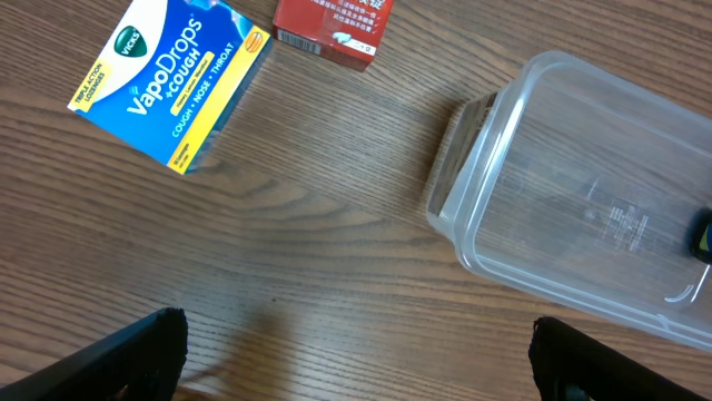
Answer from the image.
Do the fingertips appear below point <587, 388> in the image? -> no
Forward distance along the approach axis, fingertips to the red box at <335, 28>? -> approximately 199mm
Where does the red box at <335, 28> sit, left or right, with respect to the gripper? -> left
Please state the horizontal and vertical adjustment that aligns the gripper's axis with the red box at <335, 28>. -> left: 15mm / up: 70mm
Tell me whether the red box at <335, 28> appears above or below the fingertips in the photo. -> above
